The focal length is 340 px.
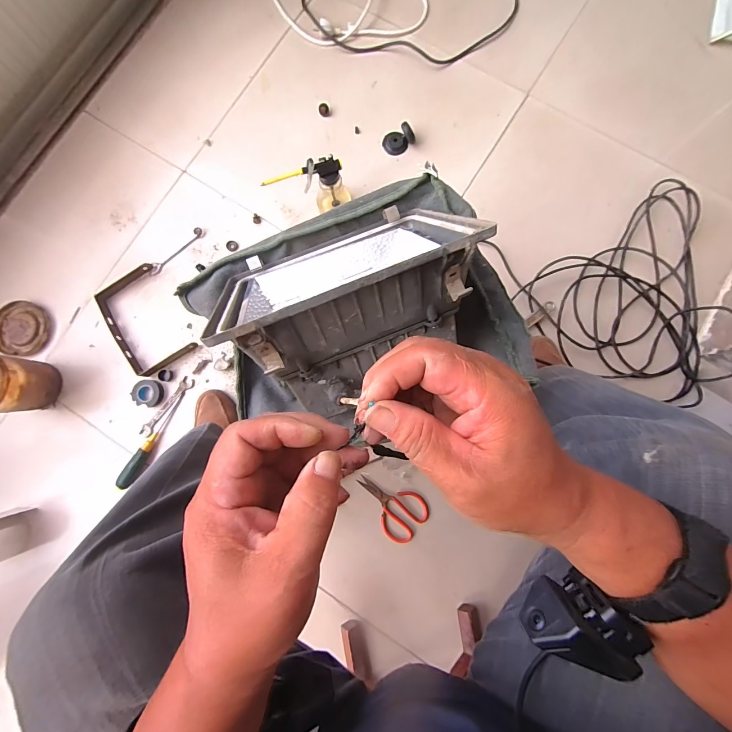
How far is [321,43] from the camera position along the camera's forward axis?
2.600 ft

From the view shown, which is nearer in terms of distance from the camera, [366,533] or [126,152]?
[366,533]

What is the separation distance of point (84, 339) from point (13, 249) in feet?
0.848

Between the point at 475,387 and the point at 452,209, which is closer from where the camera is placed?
the point at 475,387

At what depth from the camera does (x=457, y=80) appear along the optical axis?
792 mm

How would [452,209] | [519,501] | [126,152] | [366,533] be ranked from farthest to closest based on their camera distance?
[126,152]
[366,533]
[452,209]
[519,501]

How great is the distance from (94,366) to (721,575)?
0.968 meters

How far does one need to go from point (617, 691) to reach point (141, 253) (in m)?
0.977

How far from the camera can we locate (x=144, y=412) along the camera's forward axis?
72.5 cm

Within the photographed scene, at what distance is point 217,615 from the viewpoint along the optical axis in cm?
15.3

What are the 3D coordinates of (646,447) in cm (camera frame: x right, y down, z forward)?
(23.3, 6.8, 27.9)

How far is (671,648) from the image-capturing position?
0.608 ft

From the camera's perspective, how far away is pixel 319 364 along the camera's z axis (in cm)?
34.7

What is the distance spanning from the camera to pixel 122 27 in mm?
791

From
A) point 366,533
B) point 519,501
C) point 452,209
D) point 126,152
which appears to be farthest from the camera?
point 126,152

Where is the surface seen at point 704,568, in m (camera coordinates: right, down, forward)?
(0.167, 0.100, 0.166)

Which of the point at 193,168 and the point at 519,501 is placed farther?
the point at 193,168

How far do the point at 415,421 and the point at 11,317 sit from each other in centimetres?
98.6

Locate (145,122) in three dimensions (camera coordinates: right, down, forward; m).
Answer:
(-0.511, -0.564, 0.776)

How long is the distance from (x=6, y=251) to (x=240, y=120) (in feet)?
1.963

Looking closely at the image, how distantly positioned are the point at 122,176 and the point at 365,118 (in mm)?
573

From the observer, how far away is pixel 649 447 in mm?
277

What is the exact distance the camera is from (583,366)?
28.22 inches
